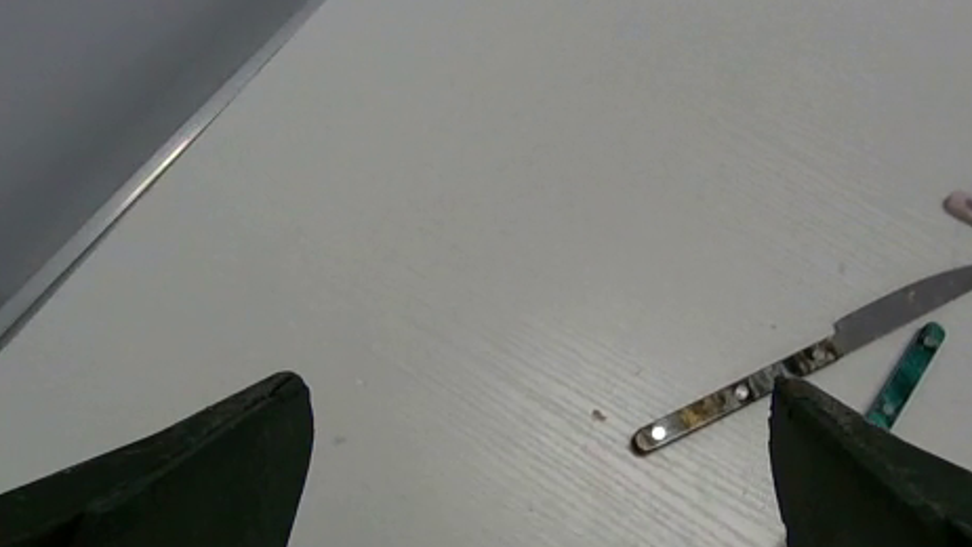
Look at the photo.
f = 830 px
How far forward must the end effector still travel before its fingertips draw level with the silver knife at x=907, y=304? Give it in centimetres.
18.8 cm
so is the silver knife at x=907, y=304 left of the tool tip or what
No
